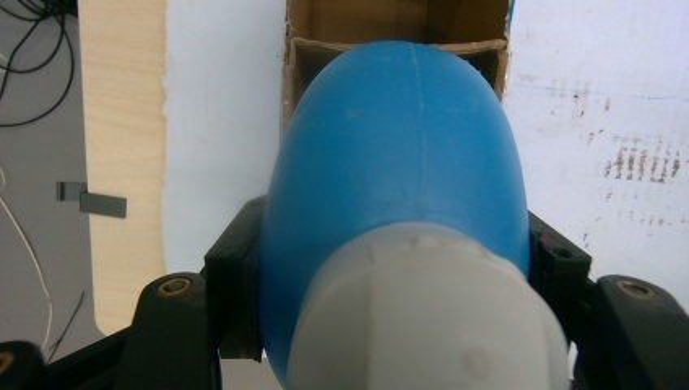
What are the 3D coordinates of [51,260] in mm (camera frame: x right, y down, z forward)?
(-871, 193, 1036)

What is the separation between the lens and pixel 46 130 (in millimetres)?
970

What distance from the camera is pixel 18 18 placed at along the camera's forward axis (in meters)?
0.902

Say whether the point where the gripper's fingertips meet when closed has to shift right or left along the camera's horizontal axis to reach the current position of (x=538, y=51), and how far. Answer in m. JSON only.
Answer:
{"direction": "right", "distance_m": 0.164}

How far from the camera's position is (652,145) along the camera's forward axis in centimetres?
33.3

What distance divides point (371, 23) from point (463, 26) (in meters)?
0.116

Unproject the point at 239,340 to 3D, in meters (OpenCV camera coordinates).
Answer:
(-0.023, 0.032, 0.078)

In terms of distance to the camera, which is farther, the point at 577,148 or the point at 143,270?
the point at 143,270

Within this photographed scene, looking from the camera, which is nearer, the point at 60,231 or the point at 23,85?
the point at 23,85

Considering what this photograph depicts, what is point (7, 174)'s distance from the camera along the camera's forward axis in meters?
0.990

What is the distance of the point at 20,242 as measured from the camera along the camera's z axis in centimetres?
102.6

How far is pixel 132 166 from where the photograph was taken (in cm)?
34.4

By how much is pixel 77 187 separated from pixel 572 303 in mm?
445

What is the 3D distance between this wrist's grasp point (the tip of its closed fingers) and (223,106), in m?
0.255

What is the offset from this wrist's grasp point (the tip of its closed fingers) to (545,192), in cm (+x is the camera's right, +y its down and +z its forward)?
(18.4, -1.0, 22.6)

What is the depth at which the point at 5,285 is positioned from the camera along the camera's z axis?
1.046 m

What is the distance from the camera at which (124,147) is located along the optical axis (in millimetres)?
340

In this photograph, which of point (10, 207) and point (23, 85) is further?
point (10, 207)

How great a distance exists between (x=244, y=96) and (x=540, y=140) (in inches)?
10.90

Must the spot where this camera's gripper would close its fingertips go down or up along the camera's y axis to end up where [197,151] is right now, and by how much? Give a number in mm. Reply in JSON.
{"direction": "up", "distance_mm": 48}

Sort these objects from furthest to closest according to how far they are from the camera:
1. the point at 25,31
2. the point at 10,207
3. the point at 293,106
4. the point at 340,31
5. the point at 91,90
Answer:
the point at 10,207 > the point at 25,31 > the point at 91,90 > the point at 340,31 > the point at 293,106

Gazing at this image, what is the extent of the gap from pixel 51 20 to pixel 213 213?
3.169 feet

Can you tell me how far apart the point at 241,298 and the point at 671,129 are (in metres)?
0.425

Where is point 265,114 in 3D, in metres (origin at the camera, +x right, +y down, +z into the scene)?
(-0.072, -0.074, 0.322)

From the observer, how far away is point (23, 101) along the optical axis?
95.3 centimetres

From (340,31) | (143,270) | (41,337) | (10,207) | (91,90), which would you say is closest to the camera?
(340,31)

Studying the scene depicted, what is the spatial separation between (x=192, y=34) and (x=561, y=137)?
13.72 inches
